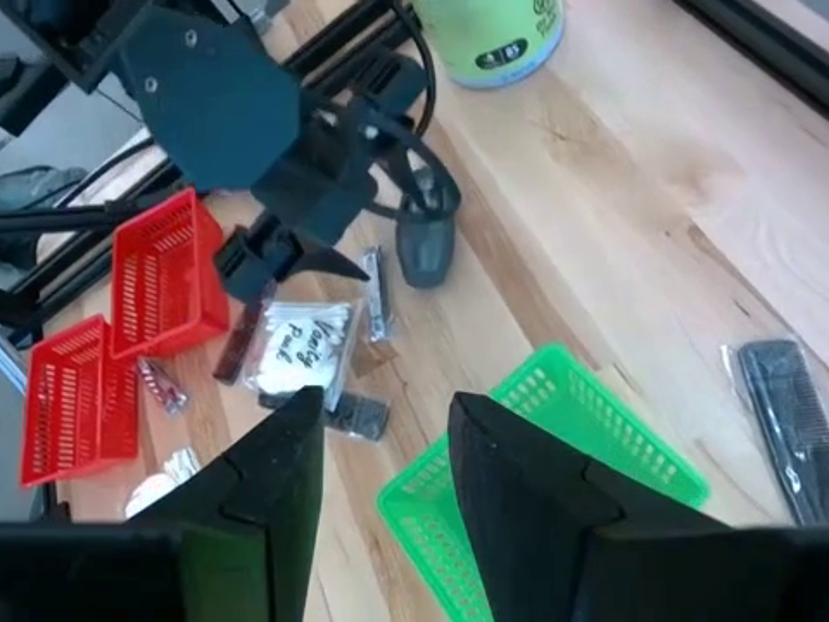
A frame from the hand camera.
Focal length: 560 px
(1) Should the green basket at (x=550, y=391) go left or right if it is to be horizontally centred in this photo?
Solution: left
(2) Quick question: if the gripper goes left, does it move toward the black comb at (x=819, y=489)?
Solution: no
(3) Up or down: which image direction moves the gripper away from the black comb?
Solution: up
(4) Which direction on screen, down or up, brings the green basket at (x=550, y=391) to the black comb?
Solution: down
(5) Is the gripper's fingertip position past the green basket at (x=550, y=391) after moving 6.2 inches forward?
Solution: no
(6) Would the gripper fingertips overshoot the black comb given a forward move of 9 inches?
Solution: yes
